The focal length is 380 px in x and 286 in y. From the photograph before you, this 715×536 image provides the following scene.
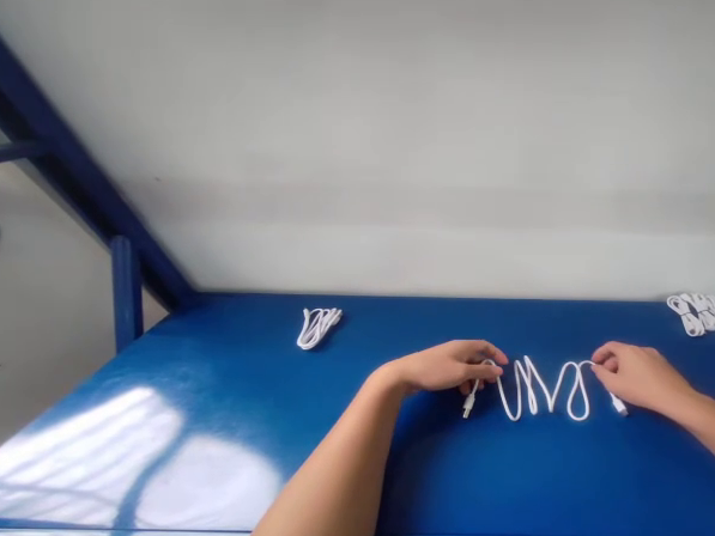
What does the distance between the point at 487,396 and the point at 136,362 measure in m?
0.464

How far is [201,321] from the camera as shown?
689 millimetres

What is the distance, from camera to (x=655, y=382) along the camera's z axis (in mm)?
309

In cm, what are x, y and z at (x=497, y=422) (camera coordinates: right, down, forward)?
(14.2, 21.7, 37.0)

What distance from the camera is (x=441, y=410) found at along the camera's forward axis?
1.308 feet

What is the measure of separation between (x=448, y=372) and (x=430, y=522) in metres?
0.168

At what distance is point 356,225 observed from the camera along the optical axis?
57.1cm

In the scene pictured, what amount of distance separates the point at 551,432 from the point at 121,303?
2.091 feet

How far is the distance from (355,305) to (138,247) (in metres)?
0.310

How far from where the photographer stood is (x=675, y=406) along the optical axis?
28.4cm

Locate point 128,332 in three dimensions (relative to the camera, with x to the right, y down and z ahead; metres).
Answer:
(-0.308, 0.126, 0.688)

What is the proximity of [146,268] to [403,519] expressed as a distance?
568 mm

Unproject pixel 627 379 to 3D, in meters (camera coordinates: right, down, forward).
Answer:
(0.275, 0.154, 0.329)

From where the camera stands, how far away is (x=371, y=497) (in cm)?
30.7

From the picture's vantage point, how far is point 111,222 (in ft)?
2.137

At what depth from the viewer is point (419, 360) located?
0.371 metres

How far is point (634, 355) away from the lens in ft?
1.111
